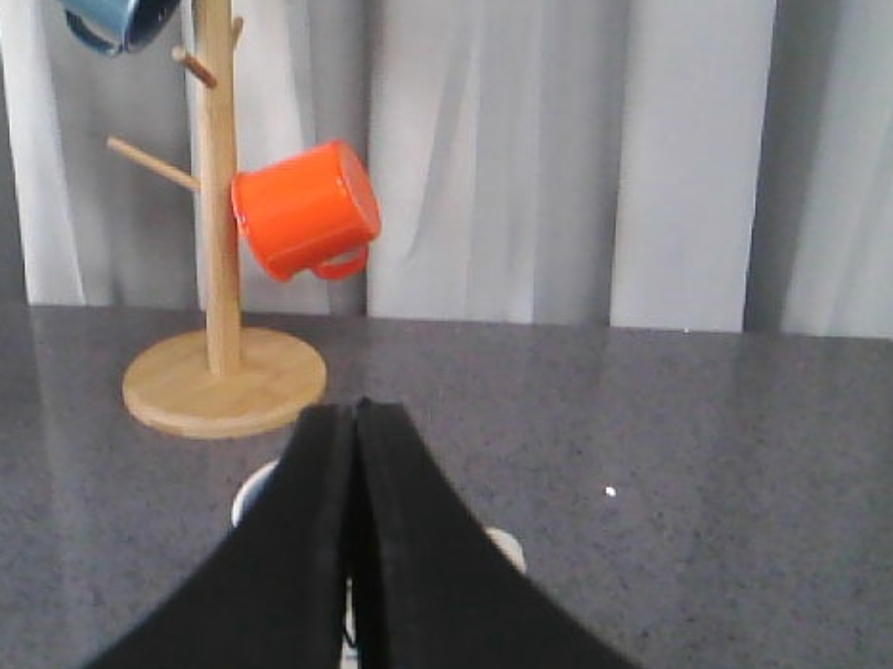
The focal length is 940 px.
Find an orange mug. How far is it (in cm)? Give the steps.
Location: (308, 209)
Endpoints: (247, 241), (373, 195)
Size in pixels = √((373 − 247)² + (241 − 195)²) = 134 px
Real size ≈ 8.2 cm
Depth = focal length × real size / size in pixels = 940 × 8.2 / 134 = 57.5 cm
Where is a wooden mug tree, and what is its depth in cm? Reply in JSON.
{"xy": [224, 381], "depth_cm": 60.9}
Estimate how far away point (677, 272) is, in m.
0.684
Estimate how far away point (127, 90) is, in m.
0.715
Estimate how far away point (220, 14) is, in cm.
54.4
